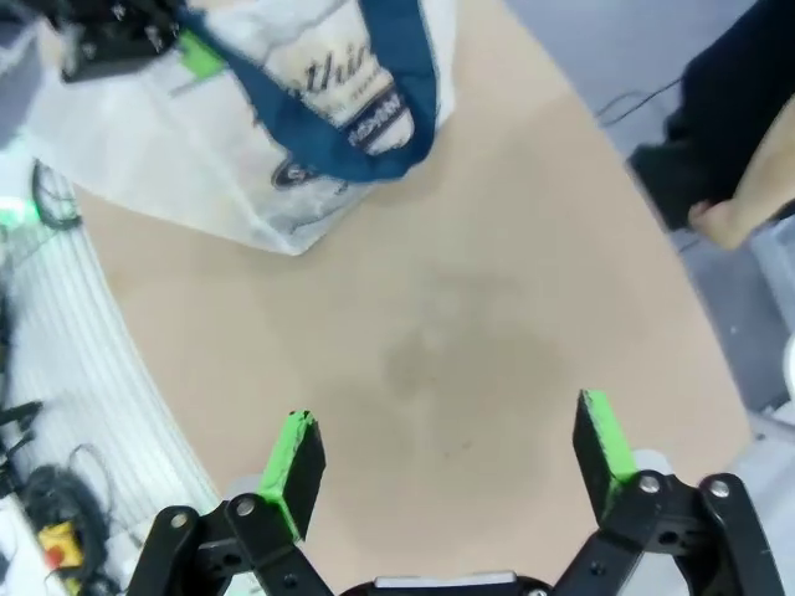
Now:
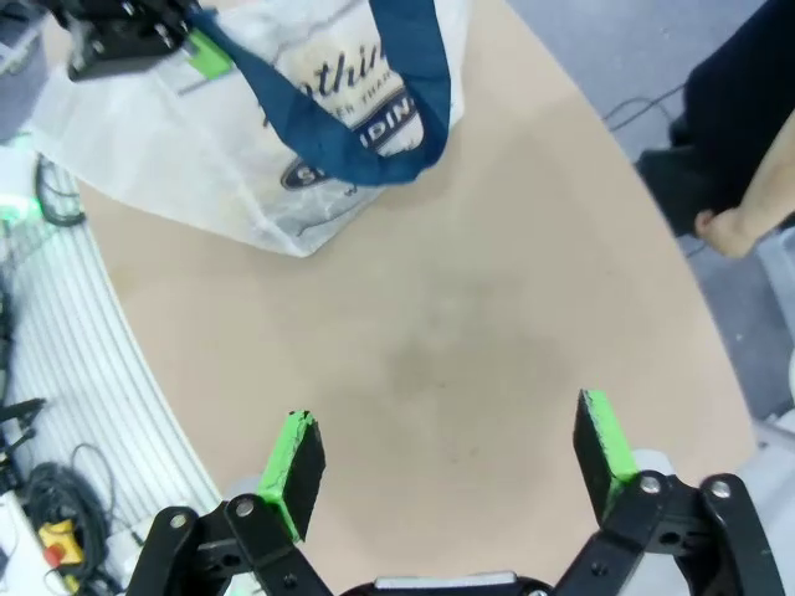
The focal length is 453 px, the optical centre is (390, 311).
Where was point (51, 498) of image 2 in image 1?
[50, 501]
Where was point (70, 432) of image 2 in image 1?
[67, 434]
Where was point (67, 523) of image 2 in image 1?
[66, 525]
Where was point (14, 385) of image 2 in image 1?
[12, 388]
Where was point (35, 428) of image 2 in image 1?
[33, 431]
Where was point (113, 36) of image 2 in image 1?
[104, 38]
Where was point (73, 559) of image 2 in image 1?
[73, 562]
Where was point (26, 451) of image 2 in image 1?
[24, 454]
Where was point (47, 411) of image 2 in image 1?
[45, 414]
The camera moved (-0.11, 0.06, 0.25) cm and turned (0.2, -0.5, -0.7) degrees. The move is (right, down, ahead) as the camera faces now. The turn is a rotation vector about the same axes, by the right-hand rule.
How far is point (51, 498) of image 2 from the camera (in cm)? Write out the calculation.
In image 1: (50, 501)
Lens distortion: too large to triangulate
Depth ≈ 53.6 cm
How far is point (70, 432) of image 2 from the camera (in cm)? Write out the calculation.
In image 1: (67, 434)
Lens distortion: too large to triangulate
Depth ≈ 54.7 cm
